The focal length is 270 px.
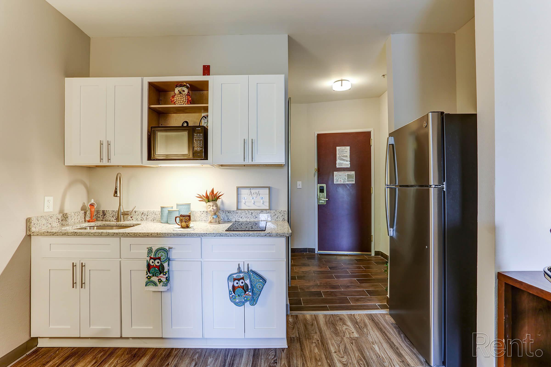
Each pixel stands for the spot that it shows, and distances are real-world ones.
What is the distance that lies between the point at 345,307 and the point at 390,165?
141 cm

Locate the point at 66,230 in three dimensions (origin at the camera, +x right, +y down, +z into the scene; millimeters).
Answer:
(-1506, 337, 1970)

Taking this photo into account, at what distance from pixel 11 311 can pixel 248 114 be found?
2147 mm

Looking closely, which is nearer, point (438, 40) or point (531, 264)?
point (531, 264)

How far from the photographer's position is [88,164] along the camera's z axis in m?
2.26

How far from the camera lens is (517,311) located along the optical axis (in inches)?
45.7

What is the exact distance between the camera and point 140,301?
1.96m

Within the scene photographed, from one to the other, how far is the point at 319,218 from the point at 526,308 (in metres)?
3.43

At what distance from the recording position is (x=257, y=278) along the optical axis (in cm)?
192

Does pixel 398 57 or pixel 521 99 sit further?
pixel 398 57

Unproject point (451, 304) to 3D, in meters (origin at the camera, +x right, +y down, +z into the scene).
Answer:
(1.10, 0.76, 1.70)

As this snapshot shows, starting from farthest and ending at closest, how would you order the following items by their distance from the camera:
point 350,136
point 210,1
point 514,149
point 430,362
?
1. point 350,136
2. point 210,1
3. point 430,362
4. point 514,149

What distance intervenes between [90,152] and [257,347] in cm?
203

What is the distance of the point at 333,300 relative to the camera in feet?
9.08

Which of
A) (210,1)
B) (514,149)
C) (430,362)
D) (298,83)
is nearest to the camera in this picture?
(514,149)

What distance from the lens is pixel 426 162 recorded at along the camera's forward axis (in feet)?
5.73

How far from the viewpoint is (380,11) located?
2215 mm

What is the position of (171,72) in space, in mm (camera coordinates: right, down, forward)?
(-976, -1048, 2570)

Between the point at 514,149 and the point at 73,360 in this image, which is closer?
the point at 514,149

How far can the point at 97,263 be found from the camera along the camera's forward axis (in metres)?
1.97

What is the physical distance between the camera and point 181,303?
1956mm

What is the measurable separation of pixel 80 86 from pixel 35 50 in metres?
0.34

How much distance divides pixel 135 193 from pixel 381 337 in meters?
2.45
